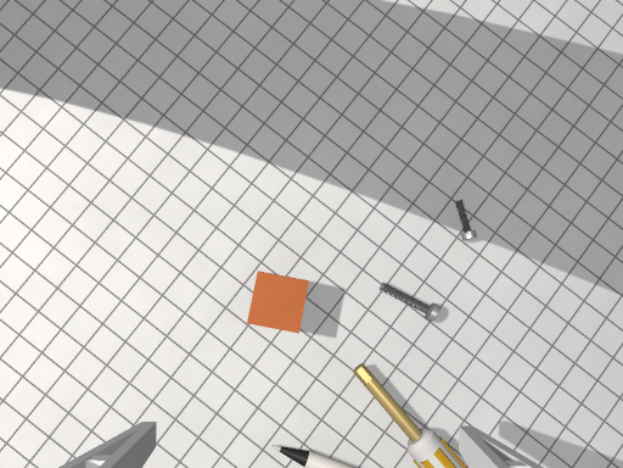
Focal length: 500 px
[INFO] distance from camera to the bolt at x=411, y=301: 309 mm
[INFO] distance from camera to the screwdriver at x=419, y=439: 295 mm
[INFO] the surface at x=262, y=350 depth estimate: 311 mm
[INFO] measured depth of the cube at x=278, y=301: 284 mm
